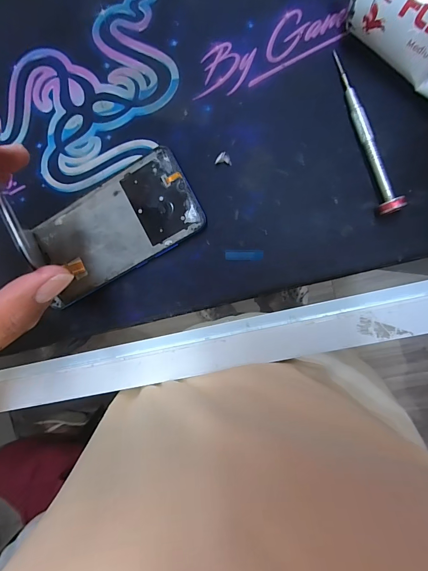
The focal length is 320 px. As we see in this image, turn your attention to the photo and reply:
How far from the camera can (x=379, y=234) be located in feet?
0.778

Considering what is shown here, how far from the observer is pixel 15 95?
0.898ft

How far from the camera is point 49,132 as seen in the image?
0.272m

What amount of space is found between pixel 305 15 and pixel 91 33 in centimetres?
16.8

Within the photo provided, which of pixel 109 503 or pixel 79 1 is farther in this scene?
pixel 79 1

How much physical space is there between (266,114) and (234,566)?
0.272 meters

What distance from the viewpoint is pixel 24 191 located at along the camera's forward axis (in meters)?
0.281

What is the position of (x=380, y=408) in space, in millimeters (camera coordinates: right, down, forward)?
(142, 105, 274)

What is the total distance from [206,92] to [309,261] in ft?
0.506

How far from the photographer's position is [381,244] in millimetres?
238

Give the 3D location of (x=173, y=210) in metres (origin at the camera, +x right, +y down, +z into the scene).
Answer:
(-0.032, -0.060, 0.255)

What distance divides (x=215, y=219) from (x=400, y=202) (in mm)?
132

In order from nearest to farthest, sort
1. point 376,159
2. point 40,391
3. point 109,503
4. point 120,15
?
point 109,503 < point 376,159 < point 120,15 < point 40,391

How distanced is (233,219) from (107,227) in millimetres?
104

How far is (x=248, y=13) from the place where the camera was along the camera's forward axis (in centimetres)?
24.1

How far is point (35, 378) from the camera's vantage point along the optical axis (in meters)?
0.300

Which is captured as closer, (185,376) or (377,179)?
(377,179)

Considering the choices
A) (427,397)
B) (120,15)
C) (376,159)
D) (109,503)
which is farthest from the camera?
(427,397)

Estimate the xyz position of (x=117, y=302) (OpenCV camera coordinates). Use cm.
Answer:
(-8.4, 1.4, 27.7)

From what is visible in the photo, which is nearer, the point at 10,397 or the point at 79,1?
the point at 79,1

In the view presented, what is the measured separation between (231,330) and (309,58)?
215mm

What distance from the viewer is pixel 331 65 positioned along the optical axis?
0.772ft

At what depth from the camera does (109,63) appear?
0.852 feet
